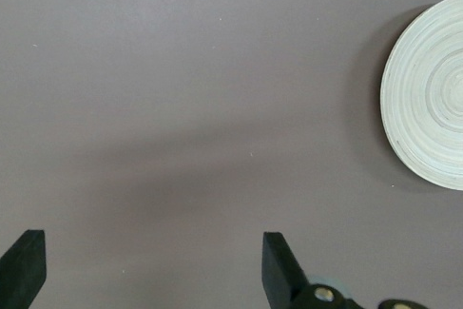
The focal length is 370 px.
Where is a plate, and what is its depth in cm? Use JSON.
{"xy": [430, 86], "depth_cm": 55.2}
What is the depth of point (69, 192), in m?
0.578
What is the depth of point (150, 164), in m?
0.573
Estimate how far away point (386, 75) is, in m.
0.541
